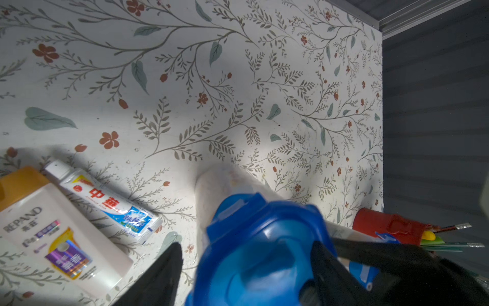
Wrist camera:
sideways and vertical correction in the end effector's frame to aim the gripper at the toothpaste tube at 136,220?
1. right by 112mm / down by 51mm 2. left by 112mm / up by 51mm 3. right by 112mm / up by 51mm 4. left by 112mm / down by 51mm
4. left by 112mm / down by 51mm
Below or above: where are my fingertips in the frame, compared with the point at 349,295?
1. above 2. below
1. above
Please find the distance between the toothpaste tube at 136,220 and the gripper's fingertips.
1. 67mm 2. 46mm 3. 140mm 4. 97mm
3. 140mm
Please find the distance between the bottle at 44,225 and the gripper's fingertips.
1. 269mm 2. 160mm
2. 160mm
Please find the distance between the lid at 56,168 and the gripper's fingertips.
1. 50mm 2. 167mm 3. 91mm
2. 167mm
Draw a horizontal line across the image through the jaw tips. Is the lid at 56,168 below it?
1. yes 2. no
2. no
